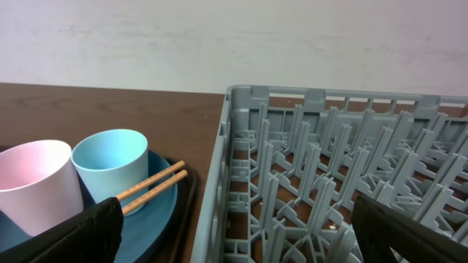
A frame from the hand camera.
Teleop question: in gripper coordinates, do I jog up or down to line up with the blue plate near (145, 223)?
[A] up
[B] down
[B] down

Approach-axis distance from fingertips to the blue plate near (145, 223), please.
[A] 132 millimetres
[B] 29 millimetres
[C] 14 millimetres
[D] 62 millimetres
[A] 132 millimetres

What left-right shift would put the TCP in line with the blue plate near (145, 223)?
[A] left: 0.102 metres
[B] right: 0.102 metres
[A] left: 0.102 metres

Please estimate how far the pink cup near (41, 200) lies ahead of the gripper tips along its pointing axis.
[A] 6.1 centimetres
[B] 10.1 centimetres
[B] 10.1 centimetres

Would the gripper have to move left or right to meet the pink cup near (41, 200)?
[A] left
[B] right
[A] left

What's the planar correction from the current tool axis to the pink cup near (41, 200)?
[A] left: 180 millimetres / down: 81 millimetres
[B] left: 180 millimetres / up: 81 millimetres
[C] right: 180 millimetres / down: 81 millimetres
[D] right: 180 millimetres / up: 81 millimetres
[A] left: 180 millimetres / down: 81 millimetres

